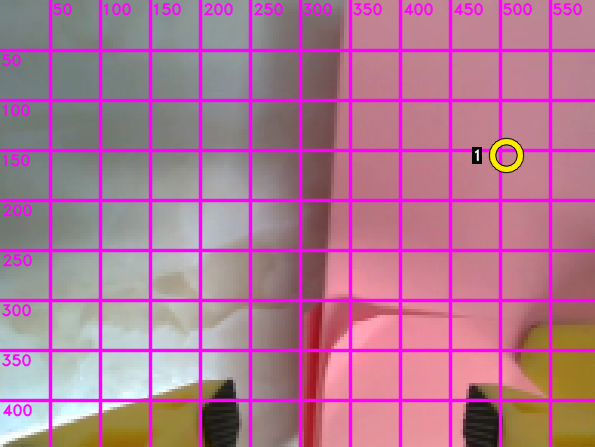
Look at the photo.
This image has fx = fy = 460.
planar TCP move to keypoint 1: 45 millimetres right, 36 millimetres up
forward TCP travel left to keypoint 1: 62 millimetres
